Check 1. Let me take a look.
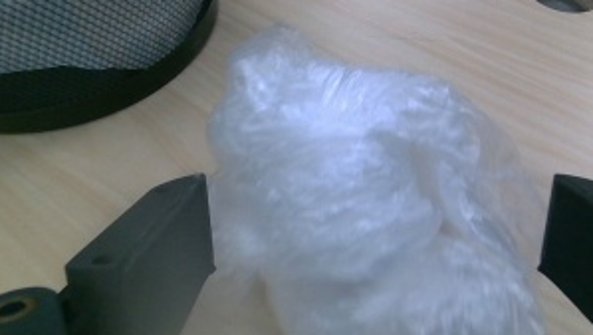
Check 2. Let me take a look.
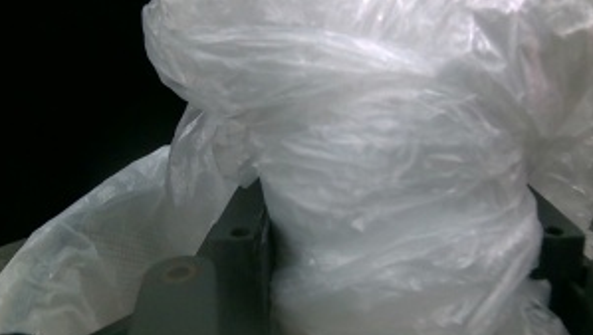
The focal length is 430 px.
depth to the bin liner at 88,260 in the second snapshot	22cm.
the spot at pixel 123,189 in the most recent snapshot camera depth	23cm.
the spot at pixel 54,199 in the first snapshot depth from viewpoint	21cm.
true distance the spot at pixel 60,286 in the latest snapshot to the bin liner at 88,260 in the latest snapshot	2cm.
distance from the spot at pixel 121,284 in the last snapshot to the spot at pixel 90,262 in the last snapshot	2cm.
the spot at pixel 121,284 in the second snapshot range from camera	23cm.
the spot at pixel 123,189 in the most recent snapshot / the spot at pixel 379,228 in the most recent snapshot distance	19cm.
